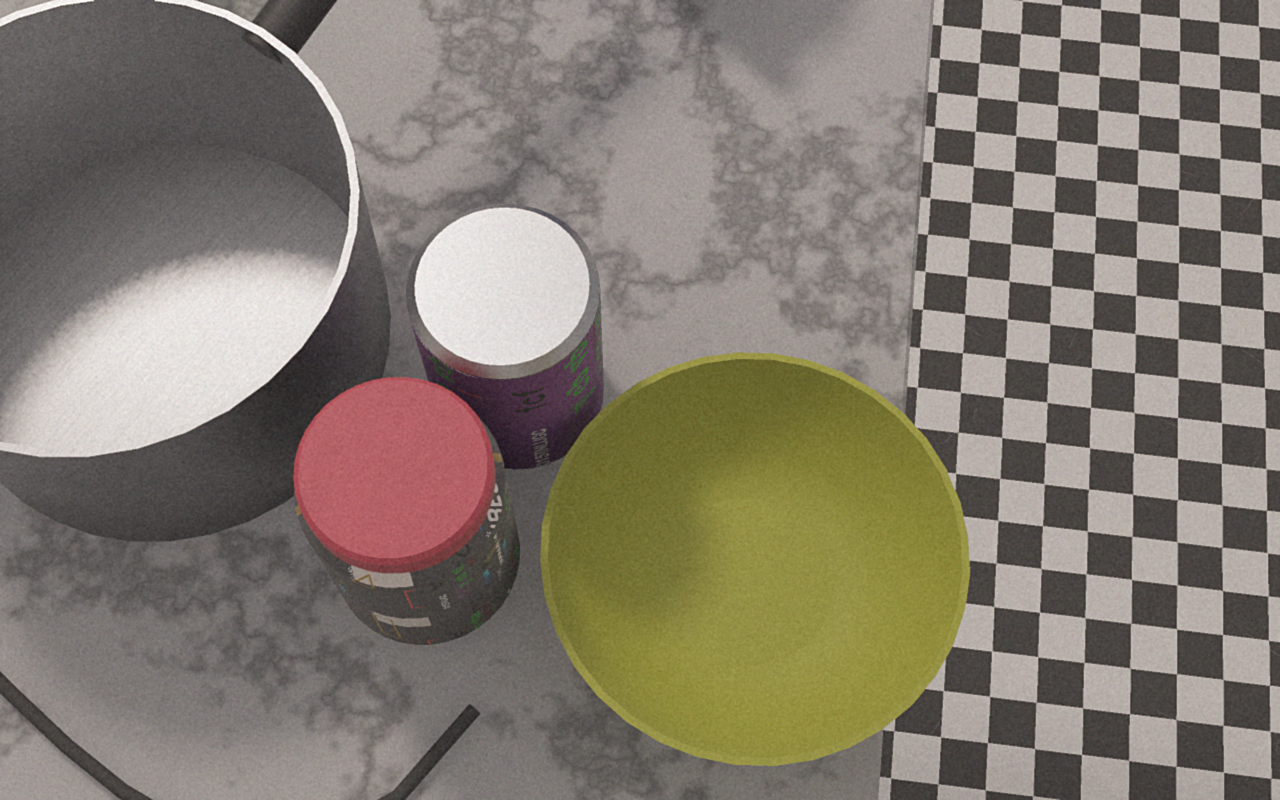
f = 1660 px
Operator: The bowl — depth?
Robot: 0.699 metres
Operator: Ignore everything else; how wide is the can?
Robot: 0.071 metres
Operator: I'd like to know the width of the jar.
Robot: 0.076 metres
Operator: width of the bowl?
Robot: 0.168 metres
